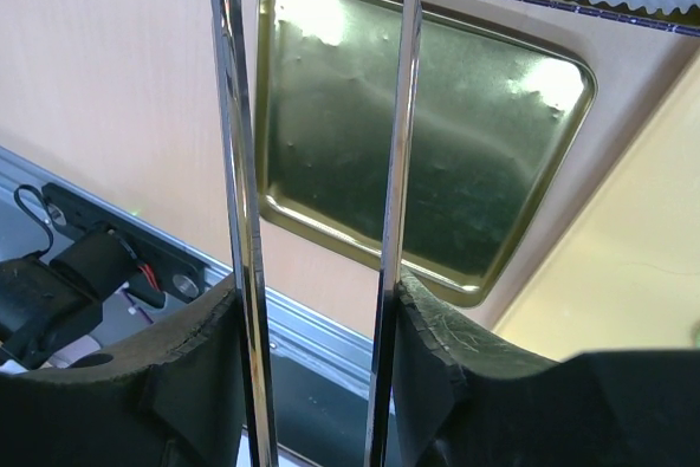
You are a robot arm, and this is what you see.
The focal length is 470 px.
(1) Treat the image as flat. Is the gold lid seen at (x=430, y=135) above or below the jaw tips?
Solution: above
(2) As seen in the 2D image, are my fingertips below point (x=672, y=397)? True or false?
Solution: false
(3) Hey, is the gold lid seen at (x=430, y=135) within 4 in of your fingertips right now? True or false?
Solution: false
